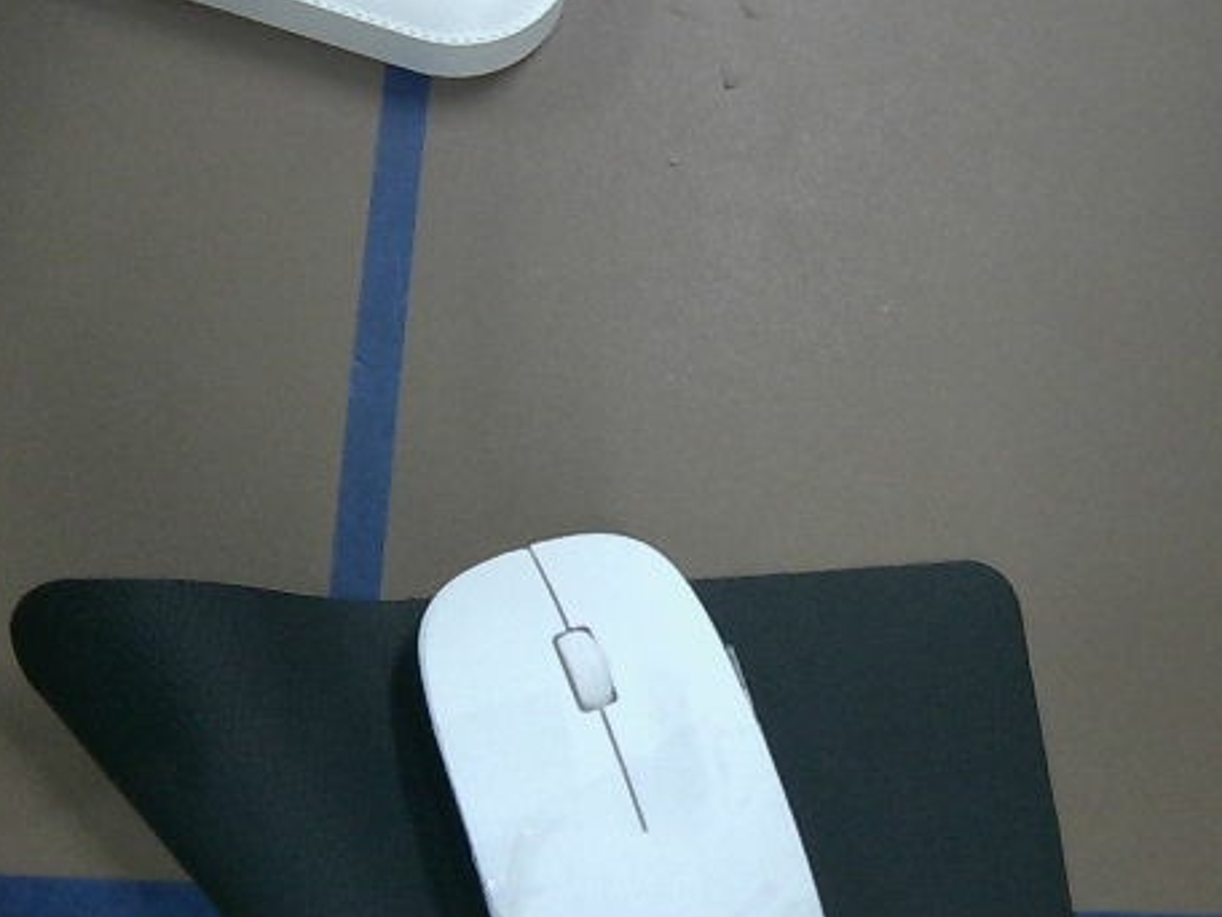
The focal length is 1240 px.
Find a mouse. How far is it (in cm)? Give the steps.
Position in the image: (639, 856)
Edges: (472, 859), (775, 768)
Span in pixels = sqrt((775 - 472)^2 + (859 - 768)^2) = 316 px
Real span: about 5.7 cm
Depth = focal length * real span / span in pixels = 1240 * 5.7 / 316 = 22.4 cm
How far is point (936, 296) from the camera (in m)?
0.291
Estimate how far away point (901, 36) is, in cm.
30.8
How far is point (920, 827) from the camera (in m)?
0.252
